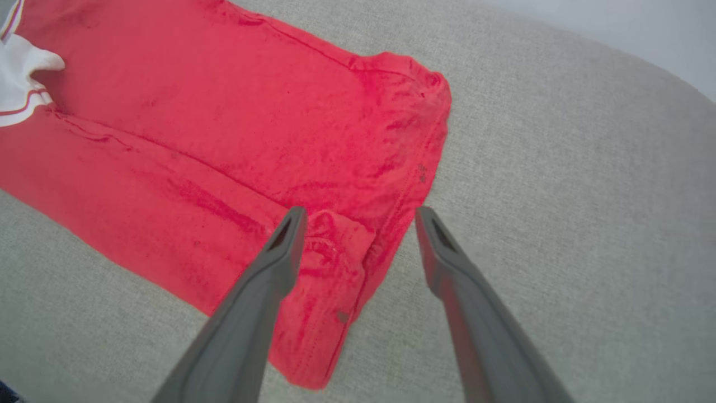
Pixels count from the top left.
Distance, the hem near (430, 150) to point (427, 169)?
=> 0.016 m
What depth does the camera see point (57, 354) at?
Options: 0.181 m | 0.258 m
=> 0.181 m
What distance is the hem near (430, 150) from the camera at?
Options: 0.096 m | 0.207 m
=> 0.207 m
For this image, is point (288, 327) less than 0.25 m away from the camera?
Options: Yes | No
=> Yes
In this picture, how far from the camera is point (106, 315)?
Options: 0.754 m | 0.185 m | 1.525 m | 0.373 m
=> 0.185 m
Pick the farther one: point (263, 306) or point (500, 167).
Options: point (500, 167) | point (263, 306)
=> point (500, 167)
